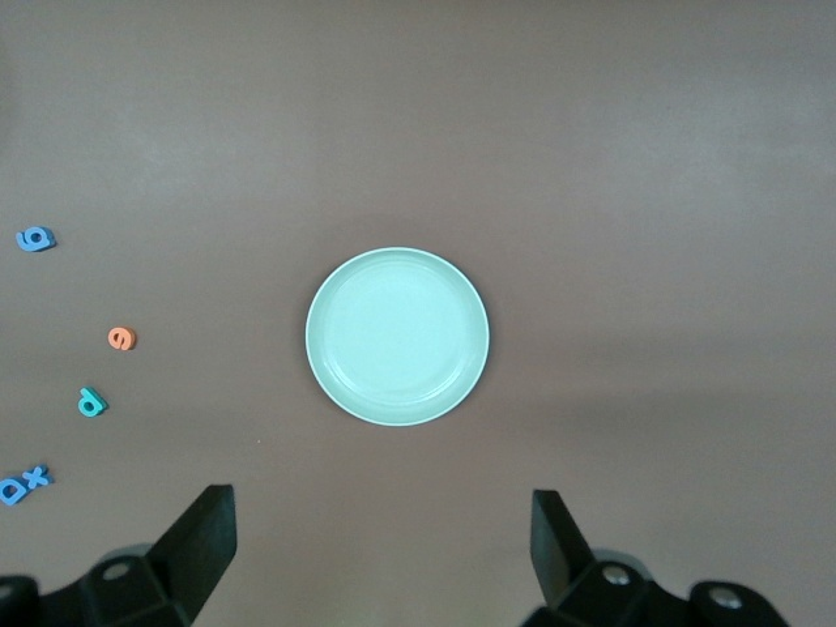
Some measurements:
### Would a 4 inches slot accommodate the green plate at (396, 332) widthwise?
No

